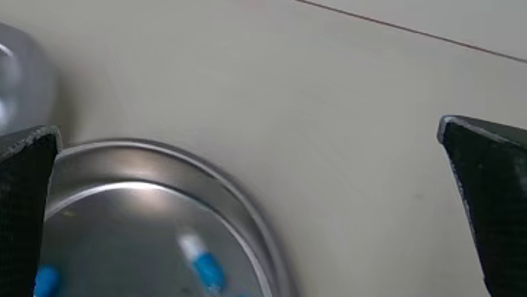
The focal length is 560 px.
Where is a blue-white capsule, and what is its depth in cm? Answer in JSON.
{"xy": [205, 264], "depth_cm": 17.9}
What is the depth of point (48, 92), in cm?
21.2
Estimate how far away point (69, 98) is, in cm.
23.1
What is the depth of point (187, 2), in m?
0.27
